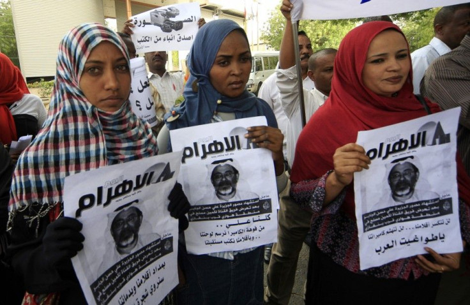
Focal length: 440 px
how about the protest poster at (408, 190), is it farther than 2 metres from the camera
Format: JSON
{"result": false}
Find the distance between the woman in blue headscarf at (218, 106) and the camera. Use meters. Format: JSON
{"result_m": 1.36}
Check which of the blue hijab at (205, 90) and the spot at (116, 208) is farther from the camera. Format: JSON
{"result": "blue hijab at (205, 90)"}
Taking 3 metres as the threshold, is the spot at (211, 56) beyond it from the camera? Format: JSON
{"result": false}
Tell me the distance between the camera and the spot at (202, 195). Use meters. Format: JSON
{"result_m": 1.24}
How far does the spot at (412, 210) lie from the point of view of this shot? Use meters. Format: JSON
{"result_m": 1.22}
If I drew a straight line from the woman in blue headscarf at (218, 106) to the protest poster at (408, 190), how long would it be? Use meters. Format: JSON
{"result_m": 0.61}
